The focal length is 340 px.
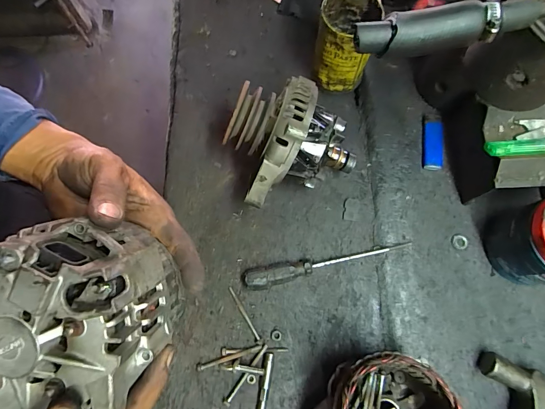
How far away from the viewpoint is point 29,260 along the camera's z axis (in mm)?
189

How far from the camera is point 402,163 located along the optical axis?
46.2cm

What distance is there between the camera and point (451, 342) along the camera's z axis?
40.3 centimetres

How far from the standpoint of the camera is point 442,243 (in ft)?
1.416

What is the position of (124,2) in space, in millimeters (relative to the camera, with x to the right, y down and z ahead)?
(-713, -978, 1627)

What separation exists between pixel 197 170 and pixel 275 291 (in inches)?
7.75

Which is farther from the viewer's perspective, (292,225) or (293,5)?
(293,5)

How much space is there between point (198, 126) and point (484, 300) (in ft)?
1.460

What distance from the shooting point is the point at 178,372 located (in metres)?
0.396

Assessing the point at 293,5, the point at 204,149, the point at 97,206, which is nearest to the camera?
the point at 97,206

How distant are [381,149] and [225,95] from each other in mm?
243

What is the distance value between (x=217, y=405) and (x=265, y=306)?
0.122 metres

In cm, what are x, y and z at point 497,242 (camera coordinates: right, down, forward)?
(27.3, 4.6, 40.8)

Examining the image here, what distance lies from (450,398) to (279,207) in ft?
0.895

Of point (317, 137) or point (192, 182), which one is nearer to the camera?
point (317, 137)

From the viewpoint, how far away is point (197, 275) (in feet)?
0.869

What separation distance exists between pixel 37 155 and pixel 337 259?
33.3 cm

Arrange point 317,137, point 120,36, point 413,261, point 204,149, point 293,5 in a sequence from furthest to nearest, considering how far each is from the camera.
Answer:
point 120,36 → point 293,5 → point 204,149 → point 413,261 → point 317,137

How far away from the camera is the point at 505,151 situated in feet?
1.213

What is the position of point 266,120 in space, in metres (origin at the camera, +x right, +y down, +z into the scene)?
(-0.007, -0.096, 0.385)

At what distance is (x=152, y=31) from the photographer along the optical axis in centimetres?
155.7

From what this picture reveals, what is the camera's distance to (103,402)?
0.193m

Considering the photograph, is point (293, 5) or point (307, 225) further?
point (293, 5)
